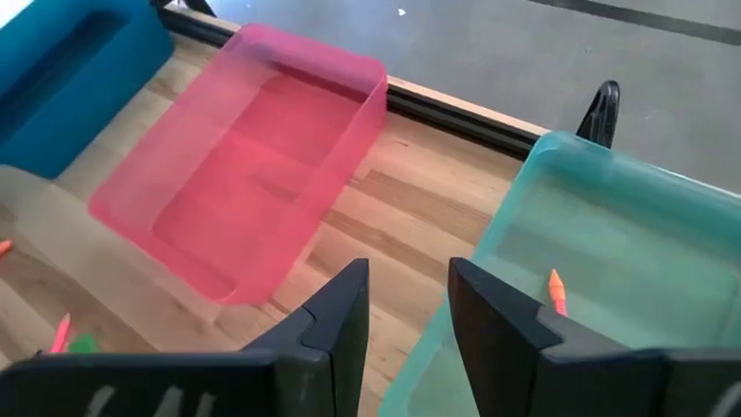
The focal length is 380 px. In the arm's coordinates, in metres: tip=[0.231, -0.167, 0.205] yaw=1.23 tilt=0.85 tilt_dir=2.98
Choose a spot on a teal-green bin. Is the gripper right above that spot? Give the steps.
Teal-green bin: pixel (626, 266)
Where the gripper would land: (445, 354)
Gap right in the image ≈ 0.152 m
Gap up in the image ≈ 0.063 m
Image right, in the arm's axes = (cos(yaw), sin(yaw)) = (cos(1.23), sin(1.23)) = (0.334, 0.942)
Image up, in the arm's axes = (-sin(yaw), cos(yaw)) = (-0.942, 0.334)
Move = gap right × image right + gap up × image up = 0.152 × (0.334, 0.942) + 0.063 × (-0.942, 0.334) = (-0.009, 0.164) m
Goal = tip + move = (0.231, -0.167) + (-0.009, 0.164) = (0.222, -0.003) m
Distance to move = √((-0.009)² + 0.164²) = 0.164 m
Lined up (within 0.02 m)? 0.164 ≥ 0.02, so no
